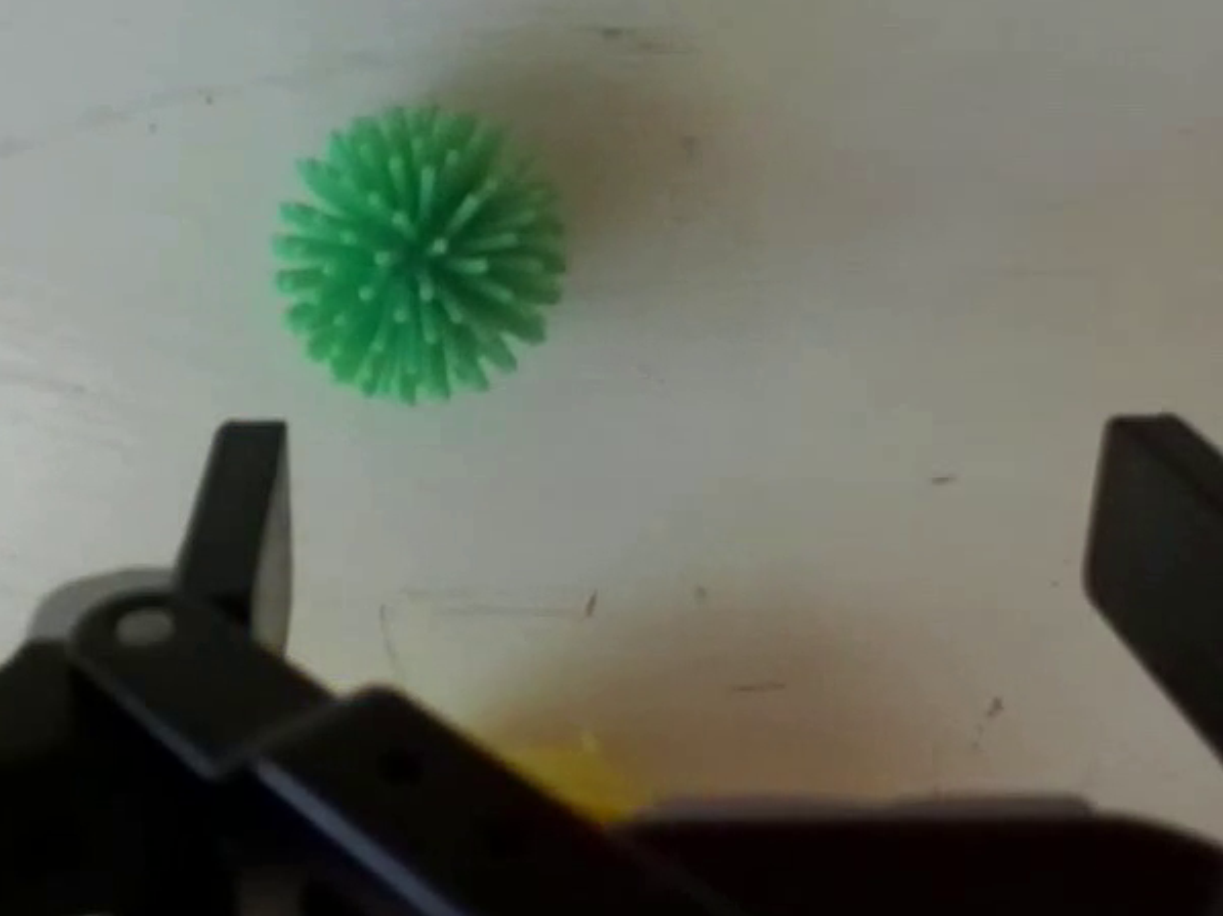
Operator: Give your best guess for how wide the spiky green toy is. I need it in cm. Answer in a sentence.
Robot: That'd be about 3.8 cm.
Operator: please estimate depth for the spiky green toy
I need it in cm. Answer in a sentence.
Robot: The camera is 19.1 cm from the spiky green toy.
